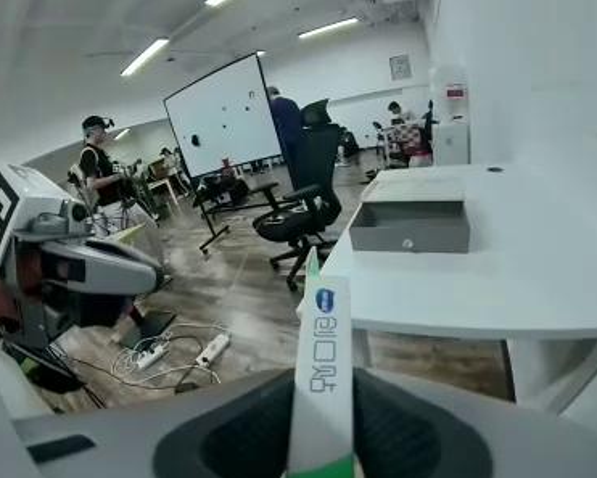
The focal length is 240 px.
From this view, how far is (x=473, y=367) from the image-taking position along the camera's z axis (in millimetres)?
810

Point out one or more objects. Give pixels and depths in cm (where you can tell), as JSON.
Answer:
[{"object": "counter", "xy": [504, 300], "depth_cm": 27.2}, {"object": "open box", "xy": [409, 227]}, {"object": "bandage box", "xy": [322, 375], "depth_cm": 9.2}]

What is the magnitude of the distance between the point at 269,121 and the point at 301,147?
441mm

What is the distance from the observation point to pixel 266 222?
1.735 meters

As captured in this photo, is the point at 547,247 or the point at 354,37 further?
the point at 354,37

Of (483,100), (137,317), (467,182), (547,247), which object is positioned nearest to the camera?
(547,247)

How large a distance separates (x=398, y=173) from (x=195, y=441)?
1.093 m

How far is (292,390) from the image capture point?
3.54 inches

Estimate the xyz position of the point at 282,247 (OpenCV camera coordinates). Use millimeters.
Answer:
(-156, 77, 2334)

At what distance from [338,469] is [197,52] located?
6.478 metres

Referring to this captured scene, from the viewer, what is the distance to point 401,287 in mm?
372

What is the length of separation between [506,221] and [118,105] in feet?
19.724

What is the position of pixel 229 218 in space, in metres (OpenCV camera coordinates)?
(-1.045, -0.317, 3.637)

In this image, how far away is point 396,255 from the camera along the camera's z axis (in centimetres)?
45.7

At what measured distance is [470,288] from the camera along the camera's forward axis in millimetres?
316

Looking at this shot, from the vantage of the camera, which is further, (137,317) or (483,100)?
(137,317)

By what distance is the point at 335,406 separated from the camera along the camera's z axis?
8.3 centimetres

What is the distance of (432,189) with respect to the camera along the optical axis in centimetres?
52.7
